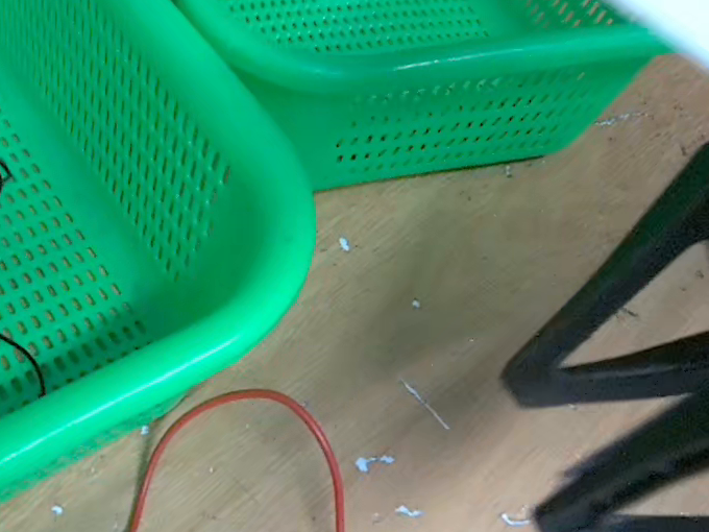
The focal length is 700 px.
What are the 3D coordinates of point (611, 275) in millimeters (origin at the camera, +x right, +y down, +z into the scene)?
(68, 5, 218)

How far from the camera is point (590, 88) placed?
37.7cm

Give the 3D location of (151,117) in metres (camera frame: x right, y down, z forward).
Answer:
(-0.082, -0.055, 0.282)

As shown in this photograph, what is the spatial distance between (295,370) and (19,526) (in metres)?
0.133

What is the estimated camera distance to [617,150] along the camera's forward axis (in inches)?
17.87

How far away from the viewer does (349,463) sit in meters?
0.292

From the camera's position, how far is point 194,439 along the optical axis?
27.9cm

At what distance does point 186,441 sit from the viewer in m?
0.278

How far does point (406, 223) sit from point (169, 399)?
21.4cm

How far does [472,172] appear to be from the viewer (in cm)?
41.6

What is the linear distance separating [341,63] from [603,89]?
0.502 feet

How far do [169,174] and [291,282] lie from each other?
3.62 inches

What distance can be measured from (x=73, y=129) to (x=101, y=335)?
0.344 feet

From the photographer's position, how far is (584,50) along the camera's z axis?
32.4cm

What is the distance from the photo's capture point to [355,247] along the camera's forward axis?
1.194 ft

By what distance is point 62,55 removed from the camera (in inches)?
12.87

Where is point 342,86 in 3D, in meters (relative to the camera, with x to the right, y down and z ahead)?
(-0.008, -0.062, 0.287)
